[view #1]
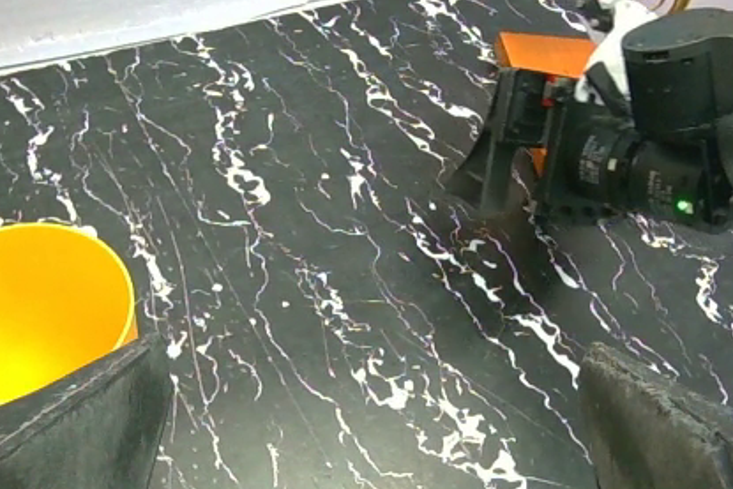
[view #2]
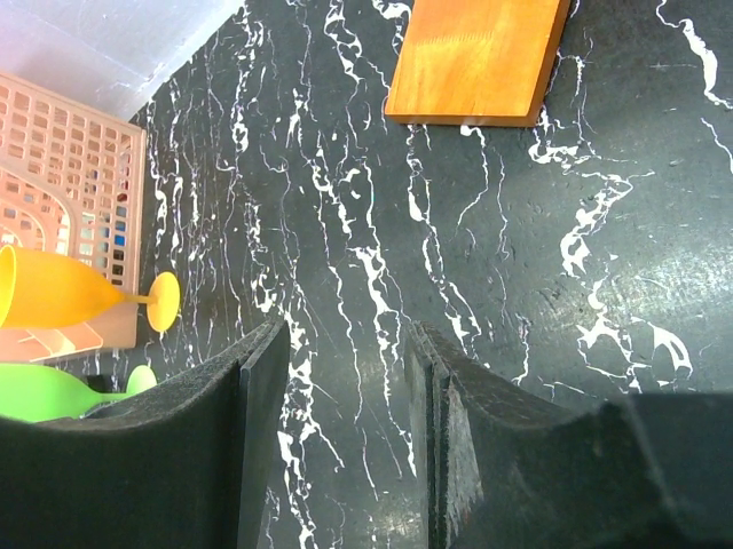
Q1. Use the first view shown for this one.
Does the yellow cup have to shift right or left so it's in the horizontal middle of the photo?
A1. right

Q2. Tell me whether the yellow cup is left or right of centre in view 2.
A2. left

